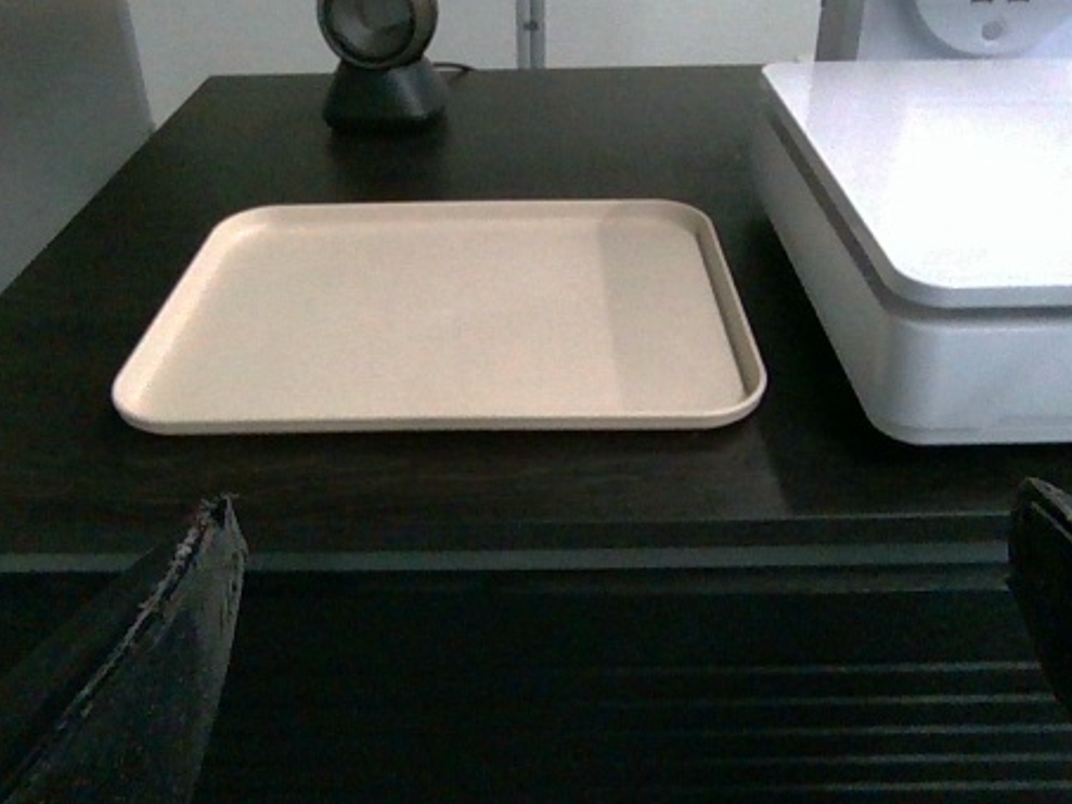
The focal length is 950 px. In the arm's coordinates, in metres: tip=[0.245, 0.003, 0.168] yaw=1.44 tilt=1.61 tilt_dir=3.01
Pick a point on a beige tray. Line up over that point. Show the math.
Beige tray: at (505, 313)
Where the gripper would land: below the image
Gap right in the image ≈ -0.024 m
Gap up in the image ≈ 0.366 m
Image right, in the arm's axes = (cos(yaw), sin(yaw)) = (cos(1.44), sin(1.44)) = (0.130, 0.991)
Image up, in the arm's axes = (-sin(yaw), cos(yaw)) = (-0.991, 0.130)
Move = gap right · image right + gap up · image up = -0.024 · (0.130, 0.991) + 0.366 · (-0.991, 0.130) = (-0.366, 0.024) m
Target = tip + move = (0.245, 0.003) + (-0.366, 0.024) = (-0.121, 0.027) m
Length of the move = √((-0.366)² + 0.024²) = 0.367 m
Lined up already (within 0.02 m)? 0.367 ≥ 0.02, so no
